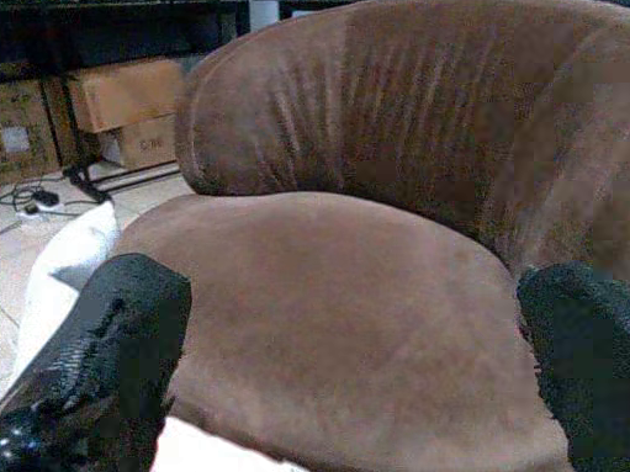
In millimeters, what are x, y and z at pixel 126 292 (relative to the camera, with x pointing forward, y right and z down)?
(79, -30, 9)

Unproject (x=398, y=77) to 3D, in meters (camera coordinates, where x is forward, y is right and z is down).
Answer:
(0.871, 0.146, -0.277)

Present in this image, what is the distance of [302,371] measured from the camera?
516 mm

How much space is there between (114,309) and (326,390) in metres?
0.449

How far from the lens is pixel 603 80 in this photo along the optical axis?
586mm

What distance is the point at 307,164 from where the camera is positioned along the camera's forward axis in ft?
3.186

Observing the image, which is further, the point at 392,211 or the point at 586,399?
the point at 392,211

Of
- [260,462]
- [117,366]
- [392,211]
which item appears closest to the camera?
[117,366]

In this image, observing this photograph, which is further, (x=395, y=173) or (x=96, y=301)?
(x=395, y=173)

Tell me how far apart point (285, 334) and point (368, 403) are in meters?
0.122

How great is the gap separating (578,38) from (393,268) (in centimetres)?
39.7

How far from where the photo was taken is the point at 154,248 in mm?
732

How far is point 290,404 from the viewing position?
1.620ft

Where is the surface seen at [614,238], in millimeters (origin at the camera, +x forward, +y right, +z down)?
(465, 280, 2)

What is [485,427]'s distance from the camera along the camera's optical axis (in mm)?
471

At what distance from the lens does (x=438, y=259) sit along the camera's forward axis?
0.722m

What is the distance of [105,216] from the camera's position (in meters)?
0.915

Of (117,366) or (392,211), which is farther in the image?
(392,211)

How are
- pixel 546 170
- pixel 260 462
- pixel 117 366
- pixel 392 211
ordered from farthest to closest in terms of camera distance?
pixel 392 211, pixel 546 170, pixel 260 462, pixel 117 366

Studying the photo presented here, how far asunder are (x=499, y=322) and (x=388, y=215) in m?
0.308

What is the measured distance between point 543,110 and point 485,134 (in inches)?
3.95

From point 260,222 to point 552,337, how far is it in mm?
706

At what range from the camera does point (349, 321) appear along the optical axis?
569mm
